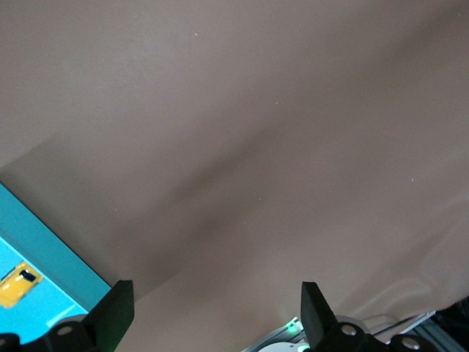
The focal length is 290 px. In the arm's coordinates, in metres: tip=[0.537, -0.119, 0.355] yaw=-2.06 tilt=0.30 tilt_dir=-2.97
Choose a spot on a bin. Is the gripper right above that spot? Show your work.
Bin: at (55, 258)
Spot straight below the gripper: (191, 150)
Error right in the picture ≈ -0.230 m
Error up in the picture ≈ -0.149 m
Picture right, in the arm's axes = (cos(yaw), sin(yaw)) = (cos(-2.06), sin(-2.06)) = (-0.470, -0.883)
Picture up, in the arm's axes = (-sin(yaw), cos(yaw)) = (0.883, -0.470)
Move = error right × picture right + error up × picture up = -0.230 × (-0.470, -0.883) + (-0.149) × (0.883, -0.470) = (-0.023, 0.273) m
New position = tip + move = (0.537, -0.119) + (-0.023, 0.273) = (0.514, 0.154) m
Length of the move = √((-0.023)² + 0.273²) = 0.274 m
Lined up (within 0.02 m)? 0.274 ≥ 0.02, so no
